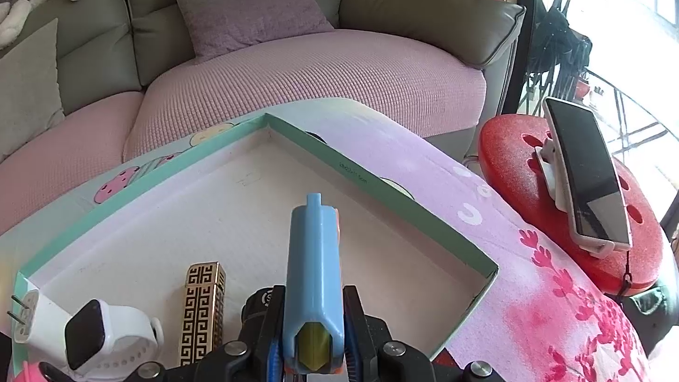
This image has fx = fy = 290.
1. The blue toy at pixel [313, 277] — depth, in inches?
3.7 in.
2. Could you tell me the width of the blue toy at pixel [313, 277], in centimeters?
1.9 cm.
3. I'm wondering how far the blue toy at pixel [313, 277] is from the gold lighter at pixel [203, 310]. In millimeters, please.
82 mm.
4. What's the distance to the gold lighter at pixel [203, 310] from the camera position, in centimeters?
14.2 cm.
